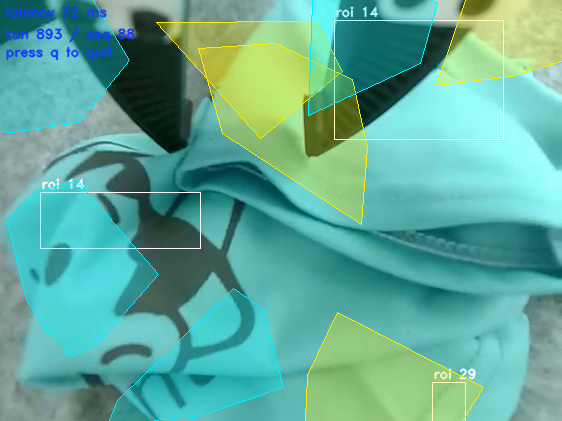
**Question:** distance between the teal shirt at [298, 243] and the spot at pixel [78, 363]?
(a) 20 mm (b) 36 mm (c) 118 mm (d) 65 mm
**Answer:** (d) 65 mm

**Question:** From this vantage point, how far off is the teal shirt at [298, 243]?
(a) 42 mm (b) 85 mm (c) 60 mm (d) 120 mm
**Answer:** (d) 120 mm

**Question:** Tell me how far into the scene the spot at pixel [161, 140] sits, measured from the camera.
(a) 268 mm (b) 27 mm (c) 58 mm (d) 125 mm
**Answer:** (d) 125 mm

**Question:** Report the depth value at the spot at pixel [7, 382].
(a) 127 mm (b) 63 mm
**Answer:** (a) 127 mm

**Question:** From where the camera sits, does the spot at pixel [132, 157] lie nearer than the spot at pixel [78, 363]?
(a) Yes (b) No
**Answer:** (b) No

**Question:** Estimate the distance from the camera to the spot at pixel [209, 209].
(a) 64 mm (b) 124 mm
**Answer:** (b) 124 mm

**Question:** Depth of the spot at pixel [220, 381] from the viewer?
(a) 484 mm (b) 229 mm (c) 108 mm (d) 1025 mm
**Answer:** (c) 108 mm

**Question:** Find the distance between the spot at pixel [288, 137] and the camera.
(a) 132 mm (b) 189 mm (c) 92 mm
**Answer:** (a) 132 mm

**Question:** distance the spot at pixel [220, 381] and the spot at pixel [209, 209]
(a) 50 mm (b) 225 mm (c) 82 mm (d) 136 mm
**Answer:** (a) 50 mm

